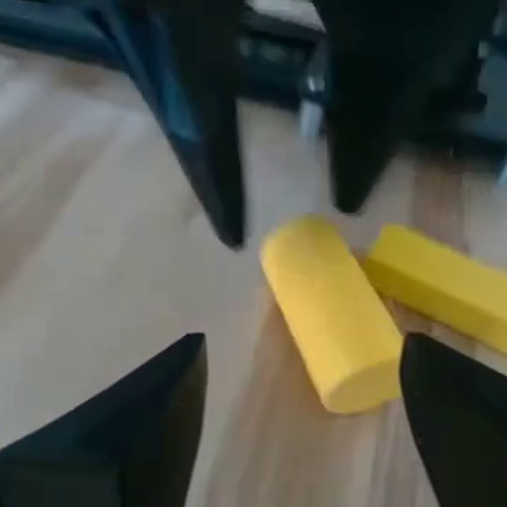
[request] Estimate the straight-line distance from the gripper tips to the rounded bar seen at (330, 313). Give it in centimeters. Digits only.
[reply] 3.6
